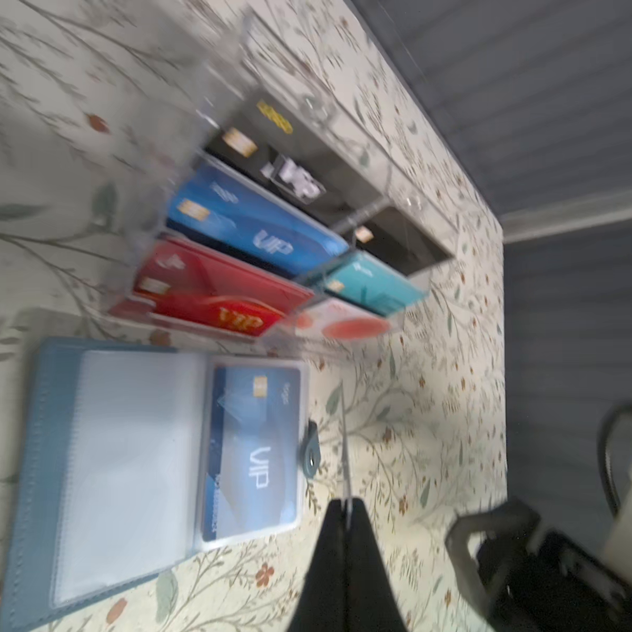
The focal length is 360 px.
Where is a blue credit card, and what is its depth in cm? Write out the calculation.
Position in the image: (250, 494)
Endpoints: (208, 452), (298, 457)
Apparent span = √((298 - 208)² + (457 - 452)²) = 90 px
True span ≈ 5.4 cm
Distance = focal length × true span / apparent span = 360 × 5.4 / 90 = 21.6 cm
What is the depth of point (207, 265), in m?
0.164
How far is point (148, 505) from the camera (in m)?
0.168
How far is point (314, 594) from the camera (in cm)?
6.4
